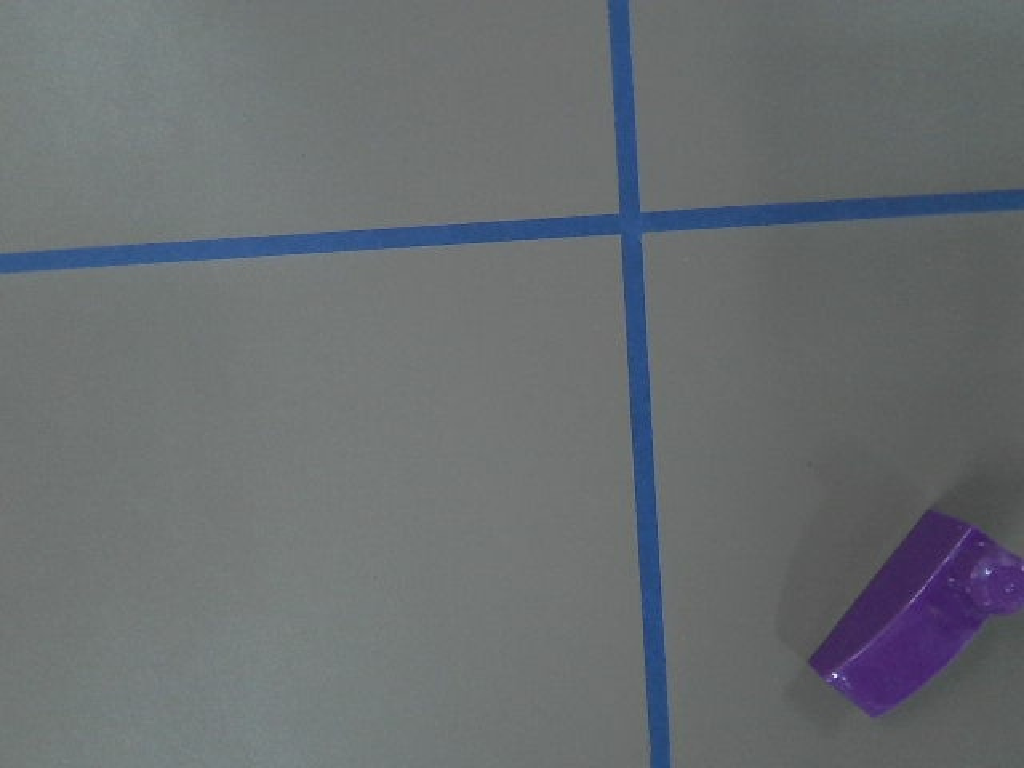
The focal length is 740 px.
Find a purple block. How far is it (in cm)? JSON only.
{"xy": [922, 616], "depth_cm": 32.4}
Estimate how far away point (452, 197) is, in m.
0.36
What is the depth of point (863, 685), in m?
0.33
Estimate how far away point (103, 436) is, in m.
0.37
